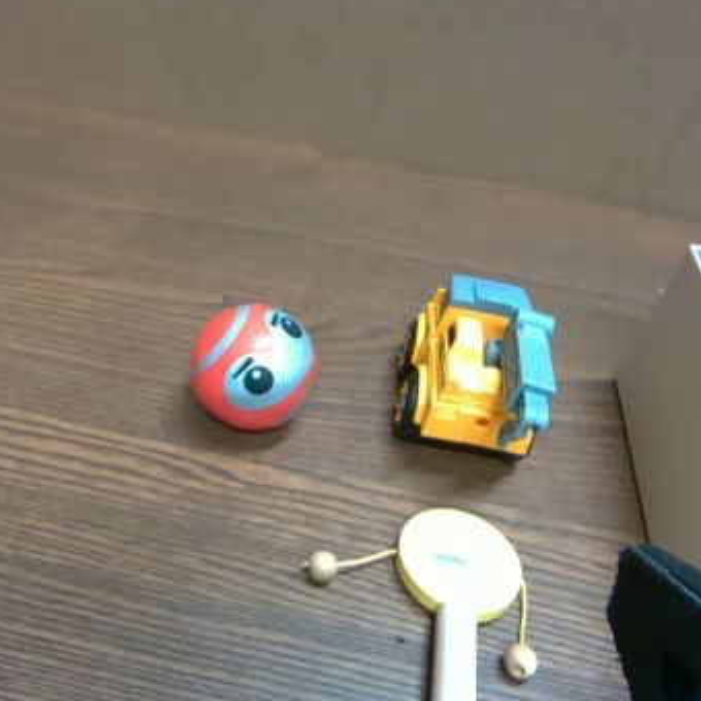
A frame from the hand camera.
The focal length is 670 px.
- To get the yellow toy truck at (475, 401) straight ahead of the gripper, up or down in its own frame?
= down
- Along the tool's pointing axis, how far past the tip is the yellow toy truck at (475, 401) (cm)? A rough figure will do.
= 18
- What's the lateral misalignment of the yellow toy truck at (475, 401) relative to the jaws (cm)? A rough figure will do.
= 8 to the right
